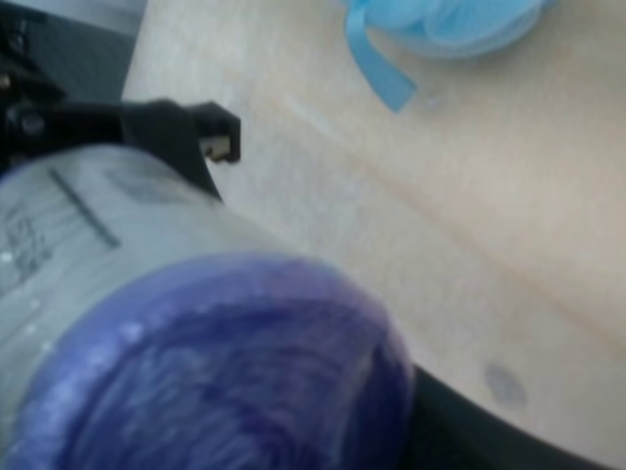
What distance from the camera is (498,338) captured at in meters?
0.335

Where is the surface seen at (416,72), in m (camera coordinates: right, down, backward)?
(0.066, -0.118, -0.407)

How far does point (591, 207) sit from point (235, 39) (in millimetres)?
463

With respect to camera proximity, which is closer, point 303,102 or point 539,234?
point 539,234

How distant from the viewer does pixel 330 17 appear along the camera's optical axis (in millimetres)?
499

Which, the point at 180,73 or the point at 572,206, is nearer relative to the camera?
the point at 572,206

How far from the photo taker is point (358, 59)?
31.9 cm

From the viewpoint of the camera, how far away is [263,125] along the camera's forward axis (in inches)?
22.93

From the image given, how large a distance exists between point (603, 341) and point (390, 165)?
189mm

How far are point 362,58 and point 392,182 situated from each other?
11.8cm

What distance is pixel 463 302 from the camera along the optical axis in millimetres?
357

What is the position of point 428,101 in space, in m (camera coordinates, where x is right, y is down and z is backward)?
(0.072, -0.096, -0.395)

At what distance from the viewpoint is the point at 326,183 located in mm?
487

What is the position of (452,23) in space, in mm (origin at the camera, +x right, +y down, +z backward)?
(63, -105, -284)

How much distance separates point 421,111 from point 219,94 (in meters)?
0.336

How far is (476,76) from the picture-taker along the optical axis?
14.29 inches

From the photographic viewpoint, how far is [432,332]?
376 mm

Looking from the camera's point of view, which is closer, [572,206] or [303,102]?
[572,206]

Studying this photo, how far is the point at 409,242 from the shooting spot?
400mm

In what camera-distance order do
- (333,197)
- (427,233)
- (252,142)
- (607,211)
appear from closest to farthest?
(607,211) < (427,233) < (333,197) < (252,142)

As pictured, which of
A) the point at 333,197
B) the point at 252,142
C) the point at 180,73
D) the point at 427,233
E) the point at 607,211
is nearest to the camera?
the point at 607,211

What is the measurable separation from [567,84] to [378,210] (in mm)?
157

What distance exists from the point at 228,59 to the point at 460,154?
37.5cm
